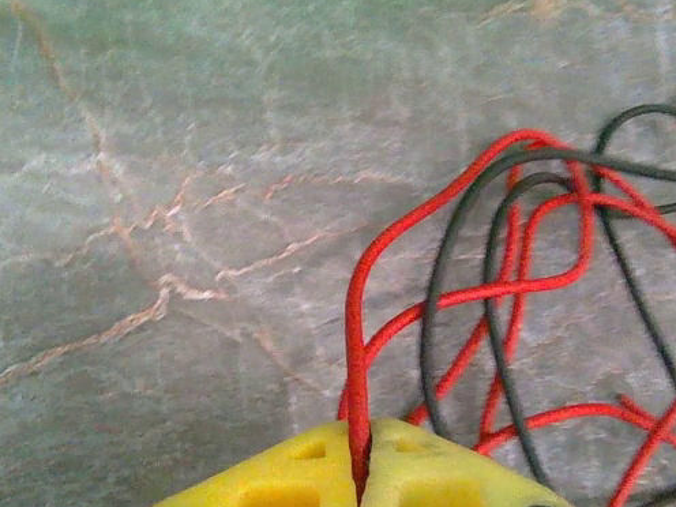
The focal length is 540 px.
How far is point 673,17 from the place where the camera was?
0.675 feet

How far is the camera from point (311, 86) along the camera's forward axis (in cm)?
13.4

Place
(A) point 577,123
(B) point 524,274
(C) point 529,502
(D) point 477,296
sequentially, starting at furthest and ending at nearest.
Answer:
(A) point 577,123 → (B) point 524,274 → (D) point 477,296 → (C) point 529,502

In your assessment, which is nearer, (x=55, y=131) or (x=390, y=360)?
(x=55, y=131)

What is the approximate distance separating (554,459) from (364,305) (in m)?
0.079

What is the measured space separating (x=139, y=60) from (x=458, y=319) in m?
0.101

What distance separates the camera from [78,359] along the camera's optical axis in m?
0.107

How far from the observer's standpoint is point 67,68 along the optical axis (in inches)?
4.36

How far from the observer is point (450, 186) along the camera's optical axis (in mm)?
145

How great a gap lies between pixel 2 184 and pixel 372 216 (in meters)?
0.080

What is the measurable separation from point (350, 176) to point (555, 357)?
0.086 meters

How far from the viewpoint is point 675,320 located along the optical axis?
0.618 feet

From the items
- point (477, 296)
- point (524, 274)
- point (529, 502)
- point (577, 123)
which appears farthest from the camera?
point (577, 123)

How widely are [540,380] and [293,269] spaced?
8.5 centimetres

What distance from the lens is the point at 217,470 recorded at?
11.6 cm

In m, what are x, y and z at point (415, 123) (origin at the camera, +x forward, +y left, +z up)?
(0.146, -0.021, 0.036)

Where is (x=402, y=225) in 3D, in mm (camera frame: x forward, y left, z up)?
(127, -16, 7)

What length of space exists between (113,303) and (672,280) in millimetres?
186

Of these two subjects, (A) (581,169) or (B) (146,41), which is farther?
(A) (581,169)

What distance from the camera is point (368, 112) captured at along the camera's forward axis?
0.140 meters

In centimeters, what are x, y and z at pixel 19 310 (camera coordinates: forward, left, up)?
(10.4, 6.0, -1.1)

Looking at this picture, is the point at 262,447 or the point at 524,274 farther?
the point at 524,274

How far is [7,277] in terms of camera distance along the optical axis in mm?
103
